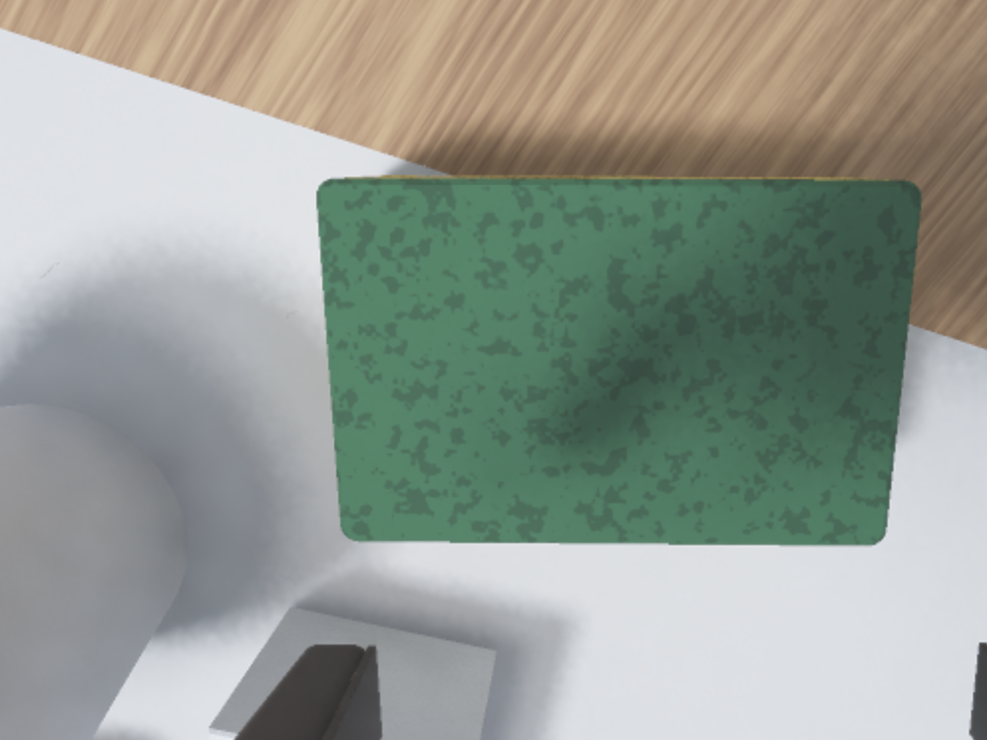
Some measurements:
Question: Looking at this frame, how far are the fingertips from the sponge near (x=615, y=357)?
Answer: From the fingertips, the distance to the sponge near (x=615, y=357) comes to 2.5 inches.

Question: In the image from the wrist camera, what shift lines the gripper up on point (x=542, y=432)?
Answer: In the plane at right angles to the fingers, the tool must move to align with point (x=542, y=432) by 0.7 inches to the left and 0.6 inches up.

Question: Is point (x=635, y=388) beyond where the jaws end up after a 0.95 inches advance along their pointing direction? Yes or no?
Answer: yes

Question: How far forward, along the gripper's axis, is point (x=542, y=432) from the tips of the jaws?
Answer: In the gripper's forward direction, the gap from the tips to point (x=542, y=432) measures 2.3 inches.

